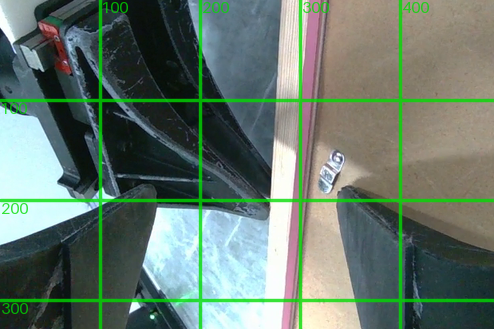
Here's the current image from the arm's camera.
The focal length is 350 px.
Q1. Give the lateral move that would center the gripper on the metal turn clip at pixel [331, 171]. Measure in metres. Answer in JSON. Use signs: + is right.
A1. {"right_m": 0.038}

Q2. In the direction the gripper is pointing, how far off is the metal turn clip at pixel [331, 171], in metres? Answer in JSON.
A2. {"value_m": 0.011}

